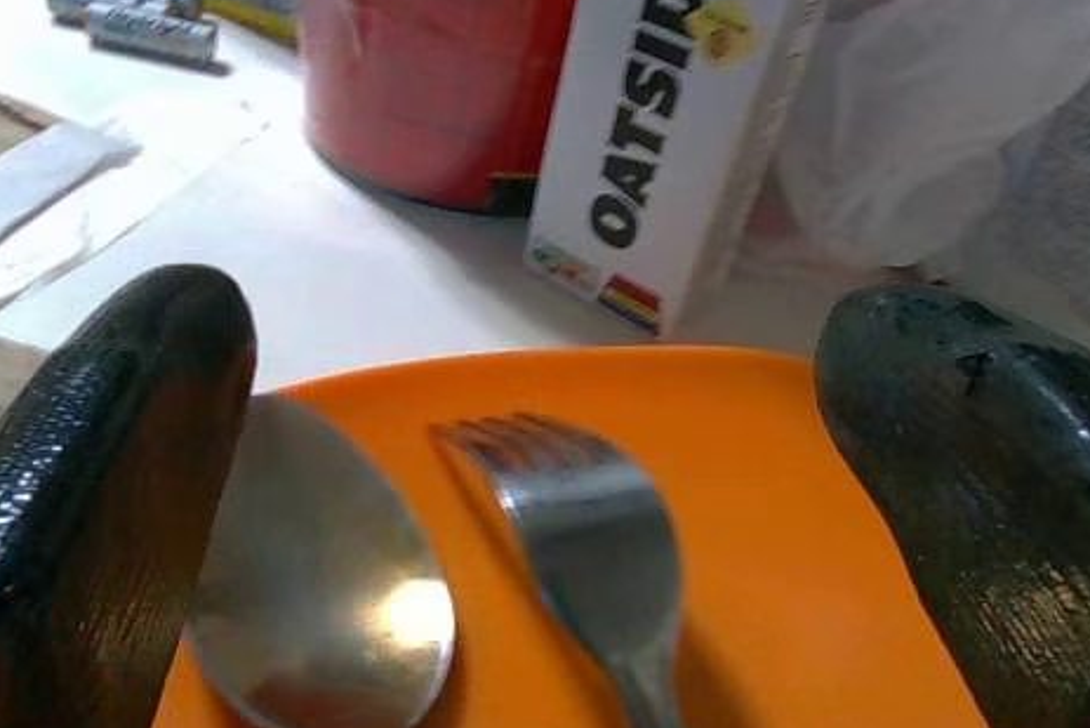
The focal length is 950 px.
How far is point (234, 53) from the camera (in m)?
0.347
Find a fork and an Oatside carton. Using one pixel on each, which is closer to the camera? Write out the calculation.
Fork: pixel (596, 568), depth ≈ 14.3 cm
Oatside carton: pixel (693, 64), depth ≈ 19.8 cm
Depths: 14.3 < 19.8
Closer: fork
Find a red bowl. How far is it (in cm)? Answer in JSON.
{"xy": [420, 20], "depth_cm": 24.4}
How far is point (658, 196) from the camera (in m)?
0.216
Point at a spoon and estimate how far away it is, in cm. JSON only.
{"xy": [318, 590], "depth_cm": 14.0}
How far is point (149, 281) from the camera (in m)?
0.088
